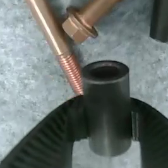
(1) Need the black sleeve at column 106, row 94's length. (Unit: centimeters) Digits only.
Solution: 3.9
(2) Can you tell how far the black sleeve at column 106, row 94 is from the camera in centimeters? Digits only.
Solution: 11.0
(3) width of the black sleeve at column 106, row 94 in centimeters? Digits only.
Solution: 1.8
